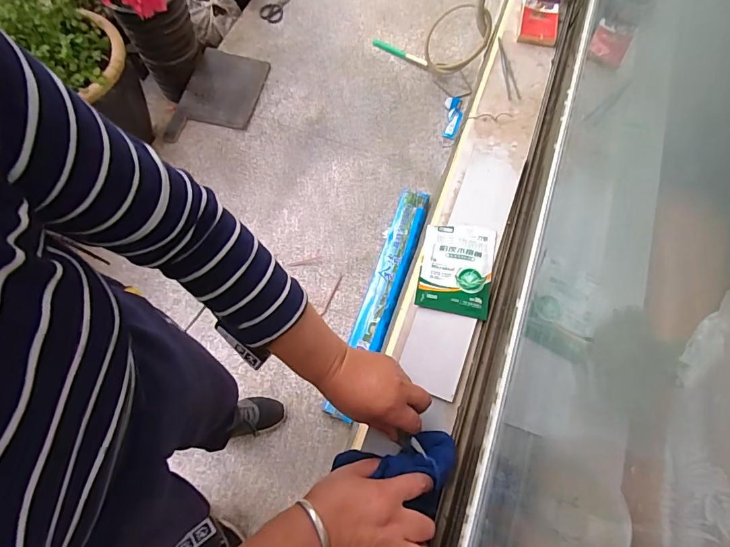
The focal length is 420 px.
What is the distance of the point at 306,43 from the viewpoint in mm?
1808

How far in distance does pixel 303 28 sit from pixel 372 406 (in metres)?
1.860

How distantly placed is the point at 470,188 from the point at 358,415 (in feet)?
1.232

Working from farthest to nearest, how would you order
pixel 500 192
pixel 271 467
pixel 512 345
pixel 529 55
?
pixel 271 467
pixel 529 55
pixel 500 192
pixel 512 345

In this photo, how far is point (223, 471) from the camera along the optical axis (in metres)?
1.198

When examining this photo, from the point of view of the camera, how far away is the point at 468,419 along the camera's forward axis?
1.704ft

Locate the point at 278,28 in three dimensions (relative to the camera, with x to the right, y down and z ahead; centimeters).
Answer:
(-37.7, -106.5, 183.2)

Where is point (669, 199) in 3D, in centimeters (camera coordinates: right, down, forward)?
(137.4, -33.3, 190.2)

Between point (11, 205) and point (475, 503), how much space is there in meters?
0.438

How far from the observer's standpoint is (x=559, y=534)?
1.565 feet

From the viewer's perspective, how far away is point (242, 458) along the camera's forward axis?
1217 mm

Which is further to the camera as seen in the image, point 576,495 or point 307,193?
point 307,193

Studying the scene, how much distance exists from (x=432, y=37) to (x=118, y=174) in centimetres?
190.8

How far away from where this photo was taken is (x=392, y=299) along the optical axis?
4.383 ft

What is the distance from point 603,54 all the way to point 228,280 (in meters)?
0.759

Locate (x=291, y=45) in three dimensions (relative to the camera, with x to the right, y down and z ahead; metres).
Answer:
(-0.317, -0.979, 1.807)

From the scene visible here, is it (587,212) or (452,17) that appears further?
(452,17)

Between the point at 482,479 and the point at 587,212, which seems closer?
the point at 482,479

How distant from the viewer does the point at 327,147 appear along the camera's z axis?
162.0 cm

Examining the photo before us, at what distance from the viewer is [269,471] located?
47.36 inches

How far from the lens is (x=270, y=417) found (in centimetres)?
122.4

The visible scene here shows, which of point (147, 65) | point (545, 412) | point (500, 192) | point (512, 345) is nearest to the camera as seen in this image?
point (512, 345)

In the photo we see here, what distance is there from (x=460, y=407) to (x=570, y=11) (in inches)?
29.30
